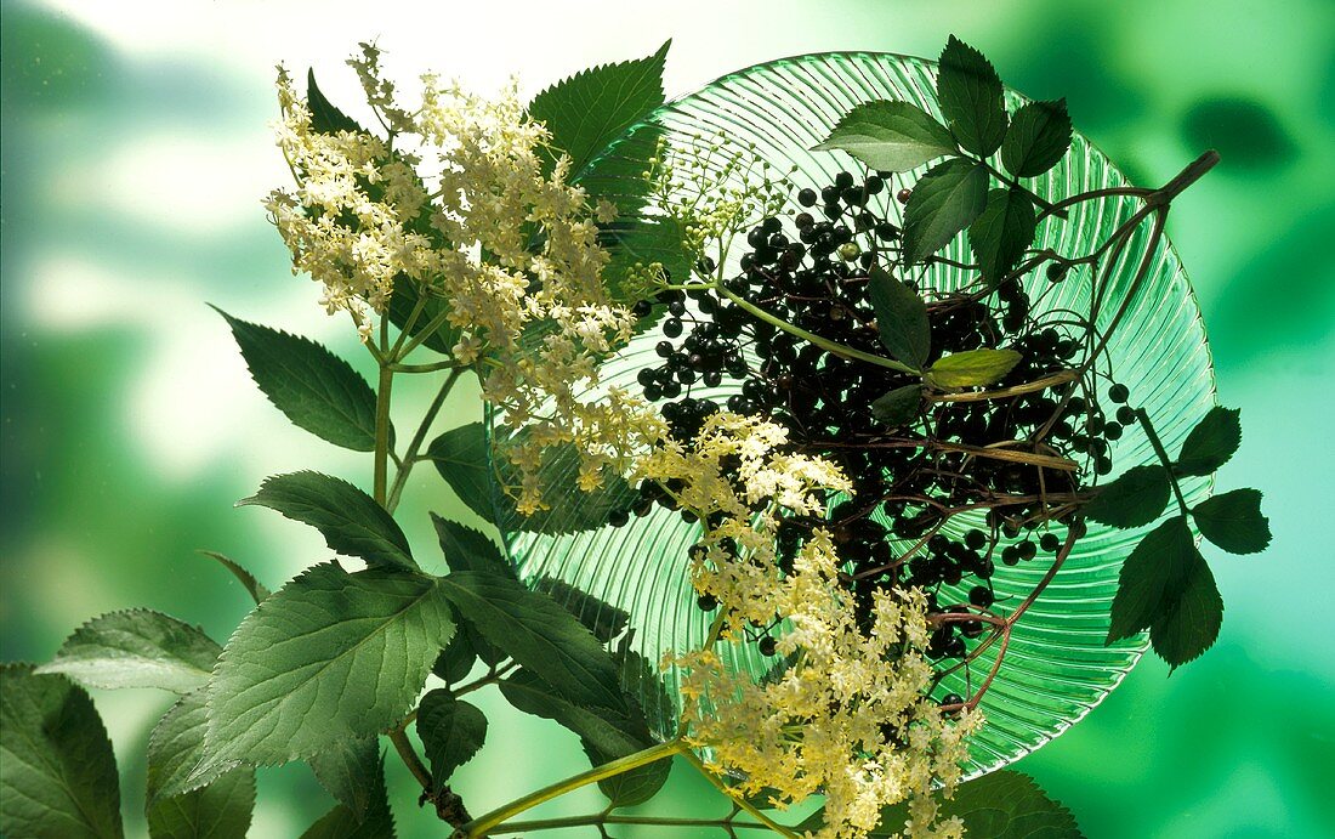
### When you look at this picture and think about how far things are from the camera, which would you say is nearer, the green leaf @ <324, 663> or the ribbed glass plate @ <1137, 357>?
the green leaf

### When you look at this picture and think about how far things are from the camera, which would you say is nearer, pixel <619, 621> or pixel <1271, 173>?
pixel <619, 621>

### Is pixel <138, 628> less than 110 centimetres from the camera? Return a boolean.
true

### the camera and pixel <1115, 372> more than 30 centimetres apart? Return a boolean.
true

